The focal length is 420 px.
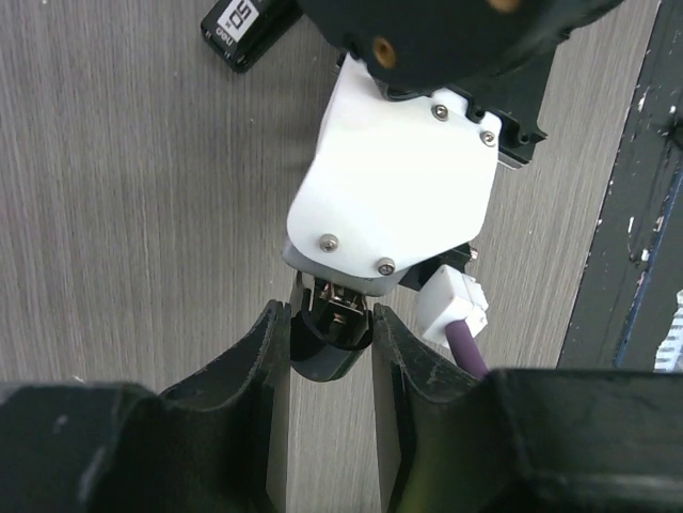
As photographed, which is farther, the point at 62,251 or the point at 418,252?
the point at 62,251

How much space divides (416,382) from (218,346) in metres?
0.247

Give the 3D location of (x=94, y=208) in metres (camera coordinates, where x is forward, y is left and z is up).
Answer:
(0.254, 0.152, 0.030)

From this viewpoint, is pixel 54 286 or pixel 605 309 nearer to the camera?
pixel 54 286

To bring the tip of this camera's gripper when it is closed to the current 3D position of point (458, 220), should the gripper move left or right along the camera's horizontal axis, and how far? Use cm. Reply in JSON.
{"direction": "right", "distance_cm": 3.8}

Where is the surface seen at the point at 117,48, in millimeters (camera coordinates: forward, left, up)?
(231, 125, 117)

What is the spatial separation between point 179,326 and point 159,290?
0.096ft

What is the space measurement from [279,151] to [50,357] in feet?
0.673

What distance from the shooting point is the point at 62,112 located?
0.235m

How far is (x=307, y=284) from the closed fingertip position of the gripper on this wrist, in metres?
0.016

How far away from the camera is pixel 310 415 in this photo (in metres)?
0.332

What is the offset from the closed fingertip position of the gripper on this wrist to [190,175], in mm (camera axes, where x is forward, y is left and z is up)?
(110, 91, 70)

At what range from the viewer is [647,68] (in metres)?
0.296

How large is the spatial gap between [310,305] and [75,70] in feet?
0.673

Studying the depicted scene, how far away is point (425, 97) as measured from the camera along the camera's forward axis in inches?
5.11

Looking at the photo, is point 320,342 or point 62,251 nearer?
point 320,342

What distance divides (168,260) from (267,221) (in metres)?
0.069

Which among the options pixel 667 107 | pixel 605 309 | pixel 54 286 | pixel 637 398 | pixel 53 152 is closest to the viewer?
pixel 637 398

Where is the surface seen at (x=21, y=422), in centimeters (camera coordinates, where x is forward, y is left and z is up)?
(3.2, 2.4, -1.2)

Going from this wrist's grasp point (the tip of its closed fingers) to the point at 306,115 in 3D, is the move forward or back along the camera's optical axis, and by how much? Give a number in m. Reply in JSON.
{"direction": "forward", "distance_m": 0.112}

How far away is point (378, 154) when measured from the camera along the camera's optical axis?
118 mm

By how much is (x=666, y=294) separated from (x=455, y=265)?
0.336 meters

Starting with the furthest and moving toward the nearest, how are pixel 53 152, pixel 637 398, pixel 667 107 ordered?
pixel 667 107 → pixel 53 152 → pixel 637 398

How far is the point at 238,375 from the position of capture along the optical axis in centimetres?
8.1

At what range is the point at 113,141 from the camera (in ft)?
0.804

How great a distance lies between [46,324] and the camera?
10.62 inches

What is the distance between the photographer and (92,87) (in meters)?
0.234
